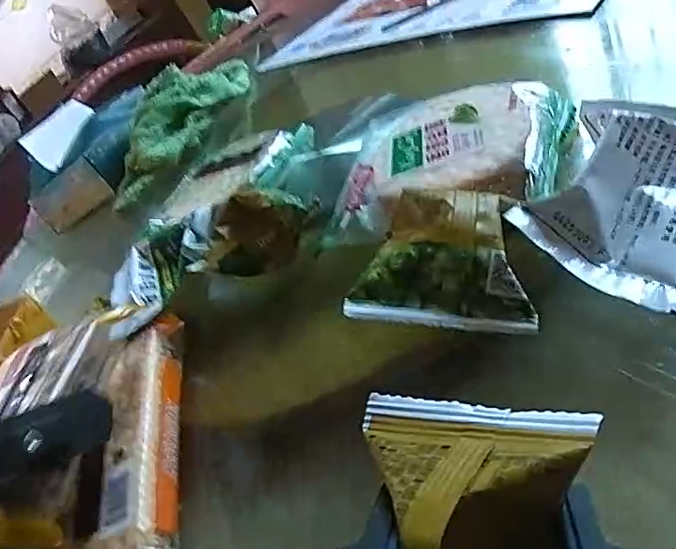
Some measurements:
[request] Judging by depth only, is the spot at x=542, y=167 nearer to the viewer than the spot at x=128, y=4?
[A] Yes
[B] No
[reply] [A] Yes
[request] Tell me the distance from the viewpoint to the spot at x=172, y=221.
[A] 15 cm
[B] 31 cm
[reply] [B] 31 cm
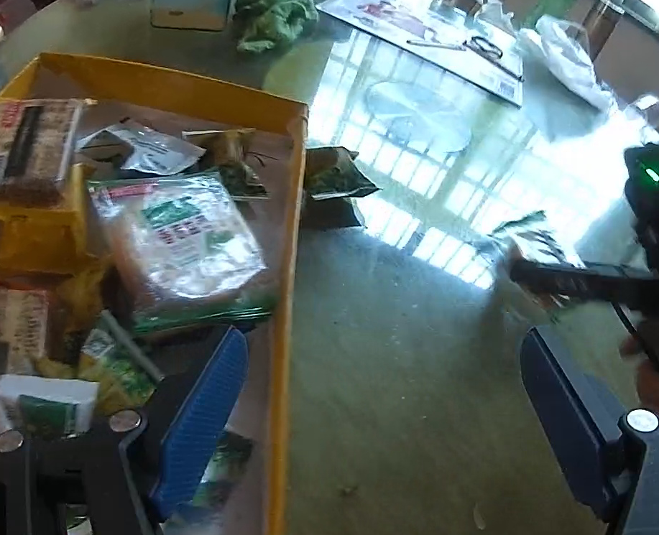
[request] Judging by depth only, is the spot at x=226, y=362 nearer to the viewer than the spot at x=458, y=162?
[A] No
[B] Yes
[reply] [B] Yes
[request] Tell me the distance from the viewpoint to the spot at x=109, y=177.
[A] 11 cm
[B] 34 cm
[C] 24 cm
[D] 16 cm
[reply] [C] 24 cm
